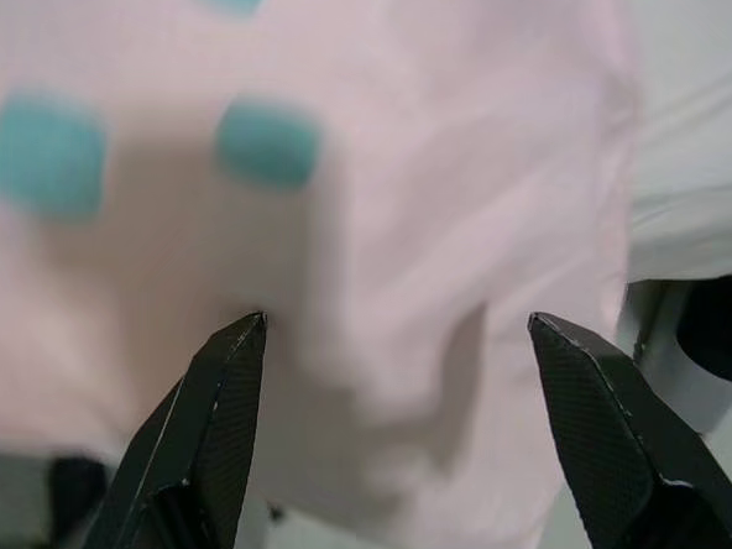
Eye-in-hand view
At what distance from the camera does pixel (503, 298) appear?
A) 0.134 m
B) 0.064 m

A

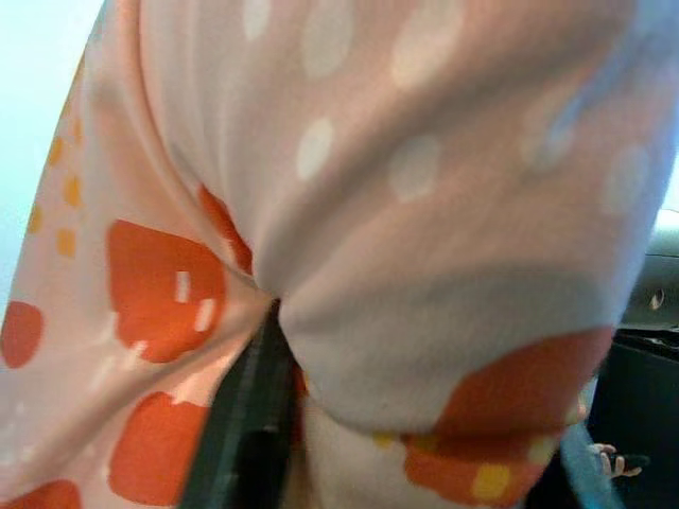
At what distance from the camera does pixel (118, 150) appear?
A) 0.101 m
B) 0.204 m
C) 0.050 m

A

